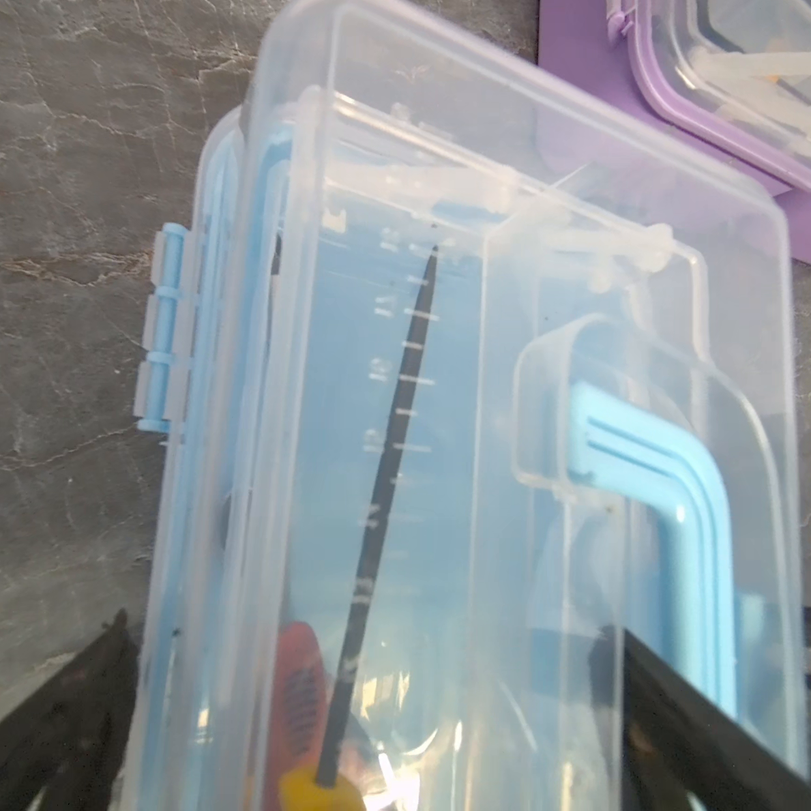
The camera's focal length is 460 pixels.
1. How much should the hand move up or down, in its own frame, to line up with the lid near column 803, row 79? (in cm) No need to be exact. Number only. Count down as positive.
-11
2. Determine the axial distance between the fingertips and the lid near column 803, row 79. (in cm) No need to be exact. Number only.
18
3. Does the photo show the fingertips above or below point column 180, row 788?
above
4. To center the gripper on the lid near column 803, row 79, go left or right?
right
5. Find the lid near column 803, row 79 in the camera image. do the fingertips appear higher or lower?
lower
